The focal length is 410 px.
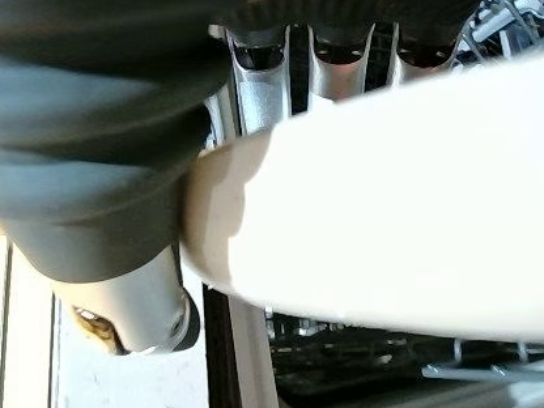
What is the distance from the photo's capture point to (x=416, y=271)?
0.214ft

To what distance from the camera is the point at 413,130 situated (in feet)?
0.215

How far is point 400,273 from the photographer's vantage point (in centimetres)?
6.6

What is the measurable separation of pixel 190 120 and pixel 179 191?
0.022m

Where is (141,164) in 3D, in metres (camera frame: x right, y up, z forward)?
(-0.020, 0.006, 0.063)

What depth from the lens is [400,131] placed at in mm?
66

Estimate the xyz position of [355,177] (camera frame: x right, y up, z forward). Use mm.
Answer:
(14, 4, 69)

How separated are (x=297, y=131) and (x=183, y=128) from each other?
0.80 inches

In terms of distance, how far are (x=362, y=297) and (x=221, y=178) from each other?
3.5cm

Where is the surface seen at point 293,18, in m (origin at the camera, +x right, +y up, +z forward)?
(0.004, 0.035, 0.082)

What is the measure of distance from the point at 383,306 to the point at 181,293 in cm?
5.0

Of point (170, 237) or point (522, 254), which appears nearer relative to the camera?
point (522, 254)

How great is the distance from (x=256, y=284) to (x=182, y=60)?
0.143ft

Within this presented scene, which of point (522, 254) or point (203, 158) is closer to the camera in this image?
point (522, 254)

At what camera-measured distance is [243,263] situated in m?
0.082

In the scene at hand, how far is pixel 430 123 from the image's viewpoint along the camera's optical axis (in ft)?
0.211

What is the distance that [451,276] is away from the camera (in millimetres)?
63

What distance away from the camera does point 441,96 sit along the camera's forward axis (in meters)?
0.064

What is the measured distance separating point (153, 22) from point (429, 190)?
0.044 m

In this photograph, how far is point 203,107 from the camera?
0.238 ft

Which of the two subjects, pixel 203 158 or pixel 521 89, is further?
pixel 203 158
